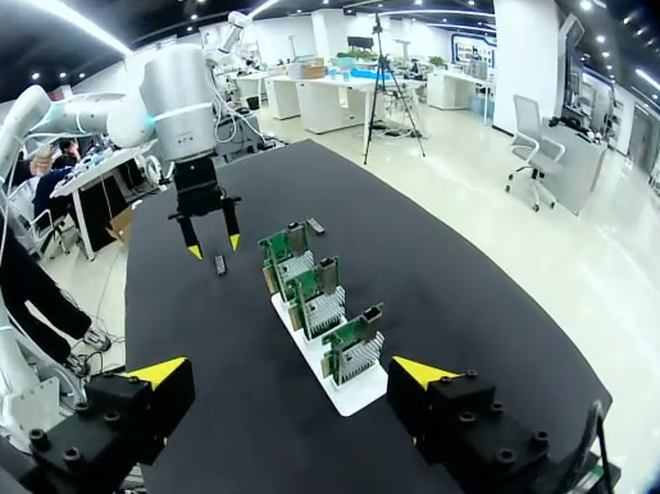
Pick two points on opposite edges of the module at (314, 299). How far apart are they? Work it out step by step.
Actual span ≈ 6.5 cm
Endpoints: (289, 304), (344, 294)
Apparent span = √((344 − 289)² + (304 − 294)²) = 56 px
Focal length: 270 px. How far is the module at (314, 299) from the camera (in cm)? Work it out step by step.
Depth = focal length × actual span / apparent span = 270 × 6.5 / 56 = 31.3 cm
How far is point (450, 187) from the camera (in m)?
1.931
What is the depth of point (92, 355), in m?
1.273
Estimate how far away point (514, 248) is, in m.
1.377
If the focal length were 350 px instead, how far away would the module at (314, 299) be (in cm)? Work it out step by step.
Depth = focal length × actual span / apparent span = 350 × 6.5 / 56 = 40.6 cm
